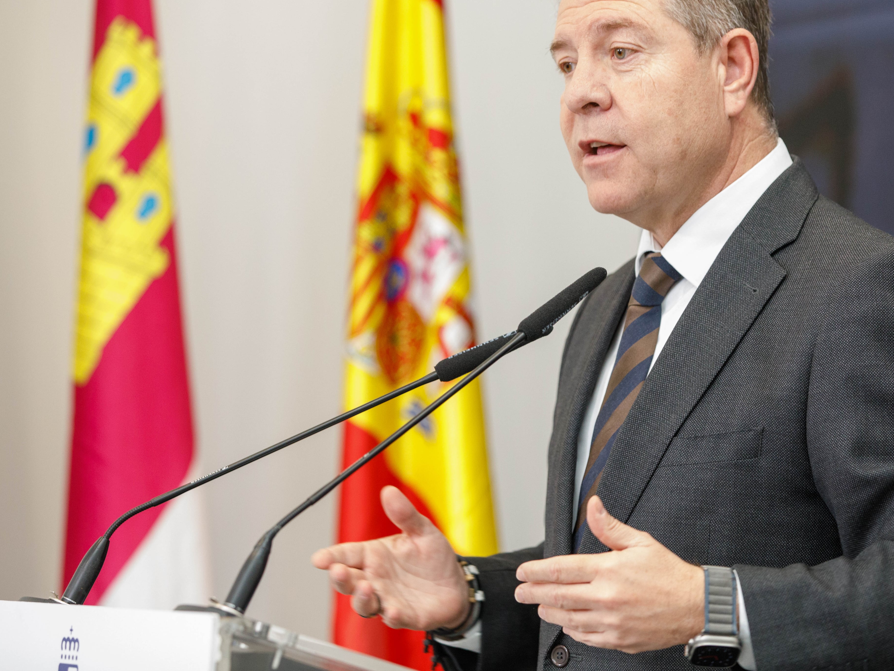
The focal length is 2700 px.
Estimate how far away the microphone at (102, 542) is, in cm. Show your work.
Edges: (51, 601), (517, 331)
Actual size across the line of sight ≈ 39.1 cm
Apparent size = √((517 - 51)² + (601 - 331)²) = 539 px
Distance from the camera = focal length · actual size / apparent size = 2700 · 39.1 / 539 = 195.9 cm
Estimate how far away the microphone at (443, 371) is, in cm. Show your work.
Edges: (224, 607), (596, 267)
Actual size across the line of sight ≈ 37.4 cm
Apparent size = √((596 - 224)² + (607 - 267)²) = 504 px
Distance from the camera = focal length · actual size / apparent size = 2700 · 37.4 / 504 = 200.4 cm
